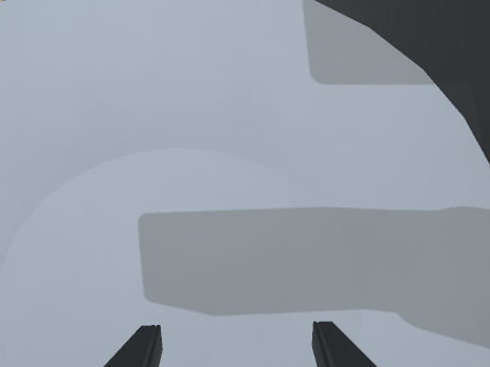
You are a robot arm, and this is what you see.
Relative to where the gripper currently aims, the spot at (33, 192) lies 7 centimetres left and 2 centimetres up.
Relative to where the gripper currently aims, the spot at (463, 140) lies 8 centimetres right and 4 centimetres up.
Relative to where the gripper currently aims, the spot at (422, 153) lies 6 centimetres right and 3 centimetres up.
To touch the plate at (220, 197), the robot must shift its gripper 1 centimetre left, 1 centimetre up and 6 centimetres forward.
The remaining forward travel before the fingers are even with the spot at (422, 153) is 5 centimetres.
